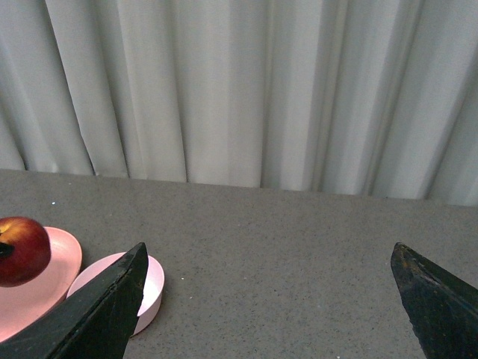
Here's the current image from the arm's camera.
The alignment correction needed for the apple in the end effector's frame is 27.5cm left and 18.4cm down.
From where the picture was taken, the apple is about 36.3cm away.
